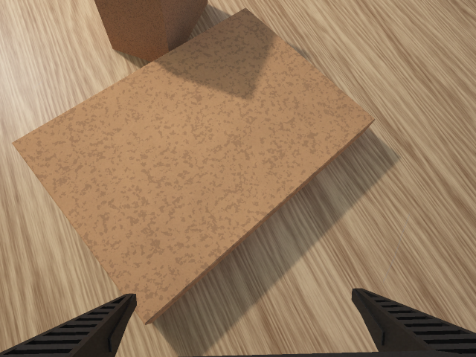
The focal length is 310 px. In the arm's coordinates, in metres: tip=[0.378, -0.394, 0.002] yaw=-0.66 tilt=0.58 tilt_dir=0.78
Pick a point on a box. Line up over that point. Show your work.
Box: pixel (191, 155)
Where the gripper would land: (232, 299)
Offset right in the picture ≈ -0.029 m
Offset up in the picture ≈ 0.095 m
Picture right, in the arm's axes = (cos(yaw), sin(yaw)) = (cos(-0.66), sin(-0.66)) = (0.790, -0.613)
Picture up, in the arm's axes = (-sin(yaw), cos(yaw)) = (0.613, 0.790)
Move = offset right × picture right + offset up × picture up = -0.029 × (0.790, -0.613) + 0.095 × (0.613, 0.790) = (0.035, 0.093) m
Target = tip + move = (0.378, -0.394) + (0.035, 0.093) = (0.413, -0.301) m
Length of the move = √(0.035² + 0.093²) = 0.099 m
Lined up to begin with (within 0.02 m)? 0.099 ≥ 0.02, so no
